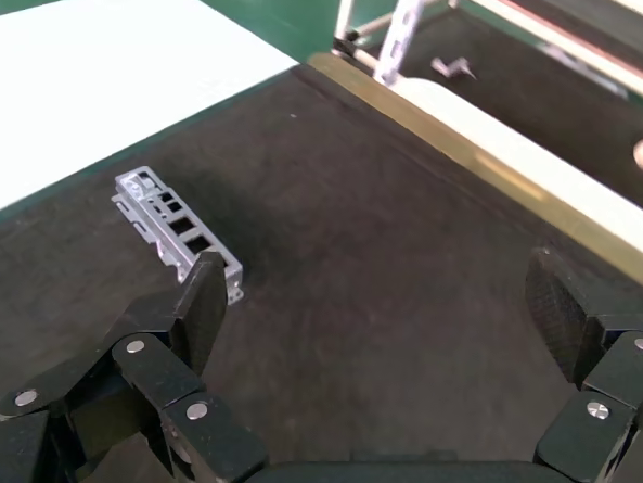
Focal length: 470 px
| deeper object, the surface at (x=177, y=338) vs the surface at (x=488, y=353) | the surface at (x=488, y=353) |
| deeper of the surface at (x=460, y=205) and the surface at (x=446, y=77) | the surface at (x=446, y=77) |
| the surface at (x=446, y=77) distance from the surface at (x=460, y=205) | 95.8 cm |
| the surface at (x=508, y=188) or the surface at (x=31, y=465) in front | the surface at (x=31, y=465) |
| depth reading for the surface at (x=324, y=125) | 44.2 cm |
